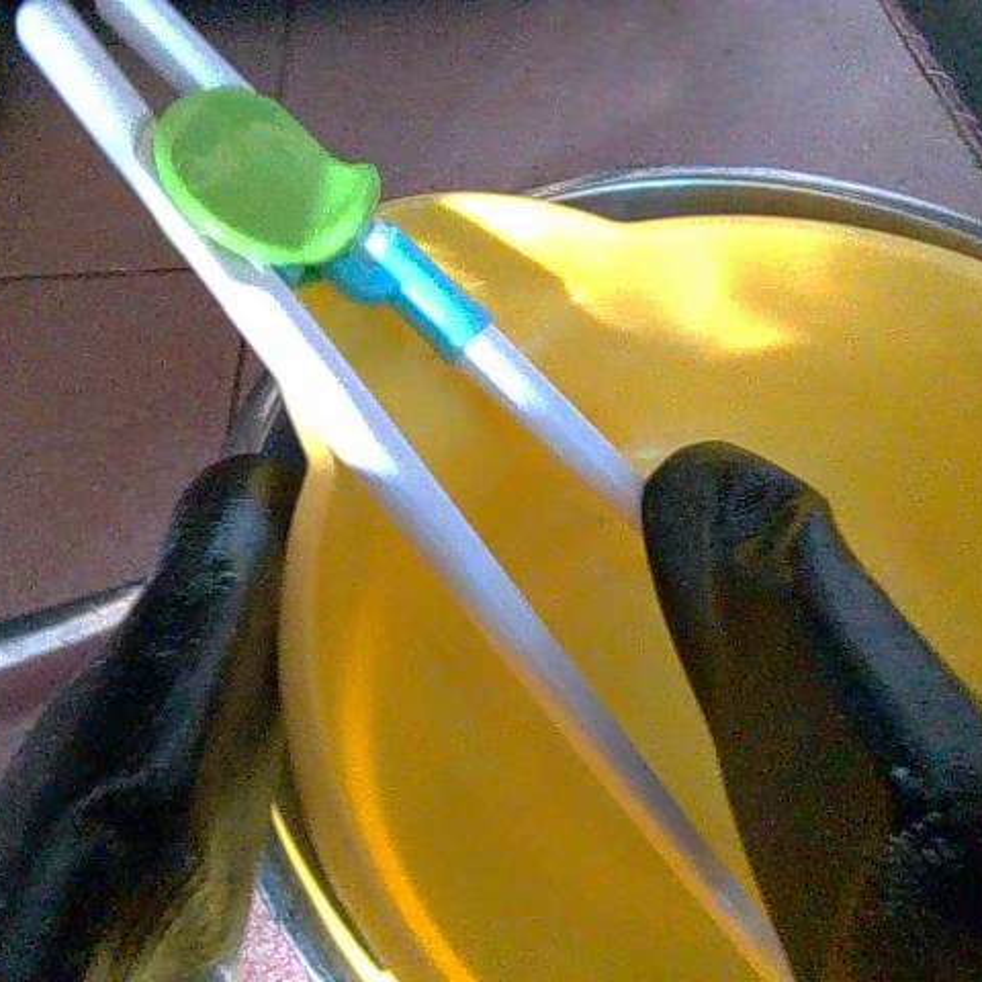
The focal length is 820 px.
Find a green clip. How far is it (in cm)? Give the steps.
Pixel: (260, 179)
Opposite edges: (160, 117), (355, 244)
Apparent size = √((355 − 160)² + (244 − 117)²) = 233 px
True size ≈ 3.0 cm
Depth = focal length × true size ÷ apparent size = 820 × 3.0 ÷ 233 = 10.6 cm
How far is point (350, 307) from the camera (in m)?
0.115
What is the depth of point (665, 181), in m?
0.158
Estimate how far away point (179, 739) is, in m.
0.061
